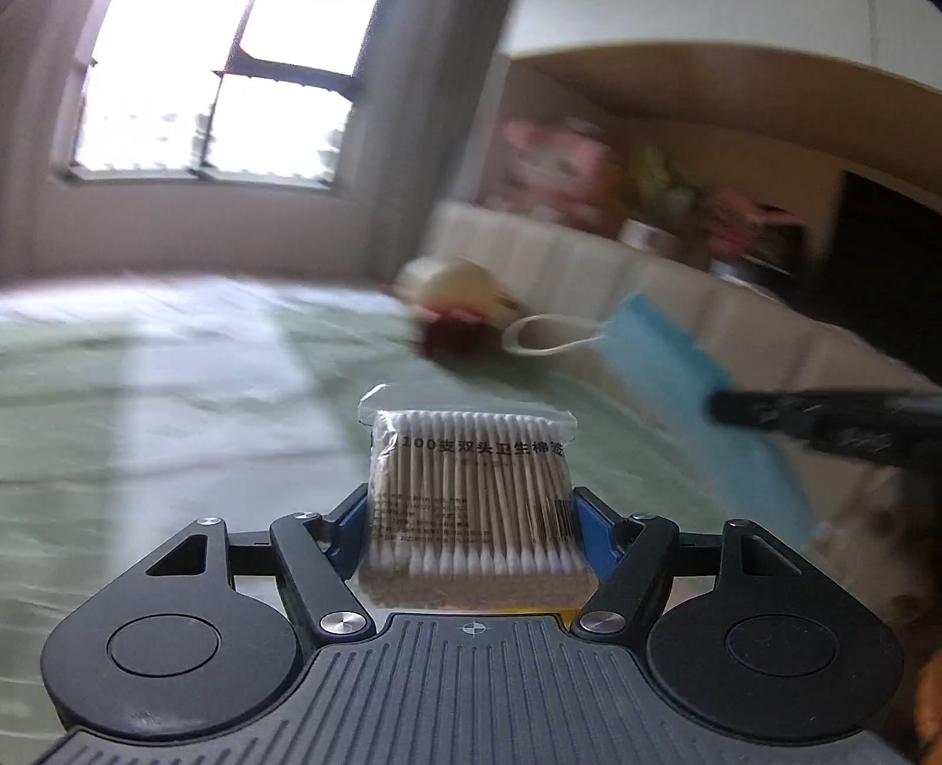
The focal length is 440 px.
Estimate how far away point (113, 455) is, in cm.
38.0
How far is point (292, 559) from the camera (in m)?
0.076
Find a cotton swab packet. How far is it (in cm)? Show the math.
Pixel: (471, 495)
Opposite edges: (367, 495), (570, 499)
Apparent span = √((570 - 367)² + (499 - 495)²) = 203 px
True span ≈ 6.1 cm
Distance = focal length × true span / apparent span = 440 × 6.1 / 203 = 13.2 cm
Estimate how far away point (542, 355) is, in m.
0.961
